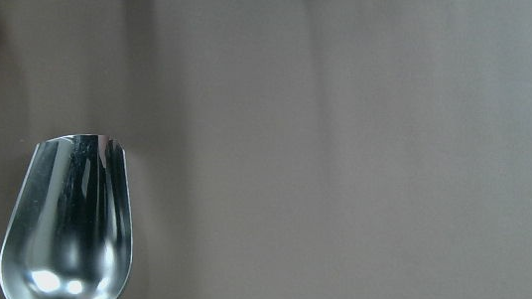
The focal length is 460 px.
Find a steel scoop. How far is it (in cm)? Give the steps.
Pixel: (67, 242)
Opposite edges: (0, 255), (120, 293)
Size in pixels = sqrt((120 - 0)^2 + (293 - 255)^2) = 126 px
Actual size: about 9.1 cm
Distance = focal length * actual size / size in pixels = 460 * 9.1 / 126 = 33.2 cm
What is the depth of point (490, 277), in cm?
37.4
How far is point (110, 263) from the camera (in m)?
0.345
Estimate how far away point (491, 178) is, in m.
0.374
